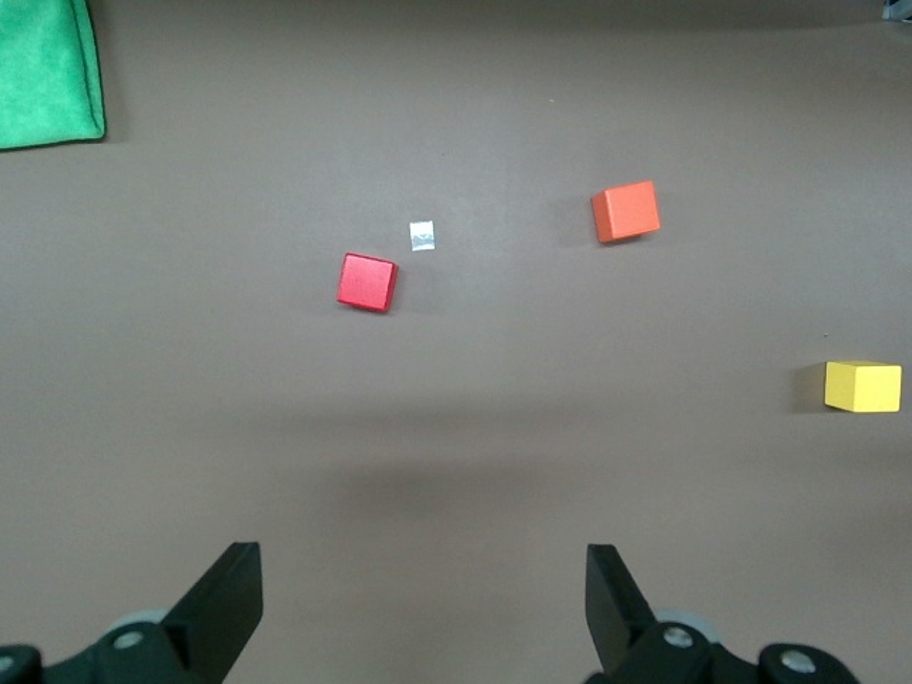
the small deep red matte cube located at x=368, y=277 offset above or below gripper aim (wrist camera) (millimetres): 98 up
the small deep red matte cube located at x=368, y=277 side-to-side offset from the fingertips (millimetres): 80 to the left
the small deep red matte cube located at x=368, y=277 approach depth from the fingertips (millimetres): 386
